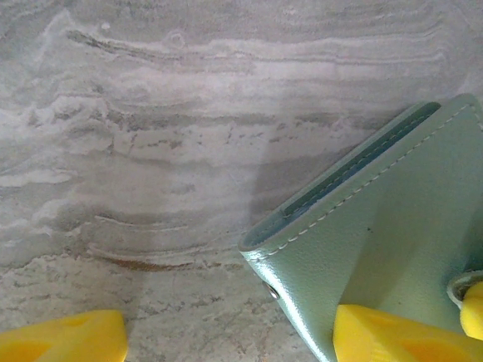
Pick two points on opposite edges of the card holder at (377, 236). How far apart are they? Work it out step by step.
Physical span ≈ 5.1 cm
Edge pixels: (343, 158), (446, 294)
Span in pixels = √((446 - 343)² + (294 - 158)²) = 171 px
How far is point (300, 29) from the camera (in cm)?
8.9
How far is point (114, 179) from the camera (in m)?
0.084
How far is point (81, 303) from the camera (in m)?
0.088
